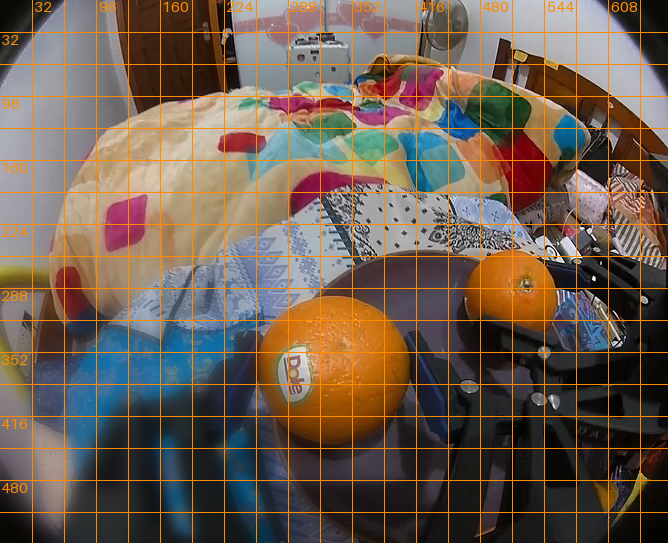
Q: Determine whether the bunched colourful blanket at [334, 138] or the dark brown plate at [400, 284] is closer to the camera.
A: The dark brown plate.
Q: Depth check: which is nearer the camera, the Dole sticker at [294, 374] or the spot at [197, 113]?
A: The Dole sticker at [294, 374].
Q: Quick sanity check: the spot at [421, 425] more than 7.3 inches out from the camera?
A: No.
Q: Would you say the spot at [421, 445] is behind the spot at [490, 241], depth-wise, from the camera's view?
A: No.
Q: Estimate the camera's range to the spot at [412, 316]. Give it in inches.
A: 6.4 inches.
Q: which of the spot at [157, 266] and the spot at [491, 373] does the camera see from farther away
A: The spot at [157, 266].
